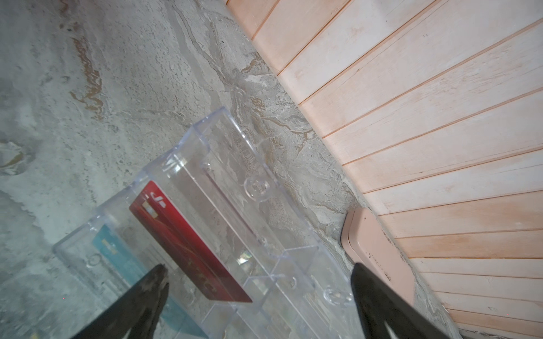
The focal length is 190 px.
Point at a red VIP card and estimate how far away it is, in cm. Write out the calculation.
Position in the image: (159, 215)
Opposite edges: (140, 193), (232, 301)
Size in pixels = √((232 - 140)² + (301 - 193)²) = 142 px
Physical size ≈ 8.3 cm
Depth = focal length × physical size / size in pixels = 190 × 8.3 / 142 = 11.1 cm
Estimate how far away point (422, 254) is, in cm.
42.6
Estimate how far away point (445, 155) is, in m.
0.305
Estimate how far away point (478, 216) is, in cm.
33.0
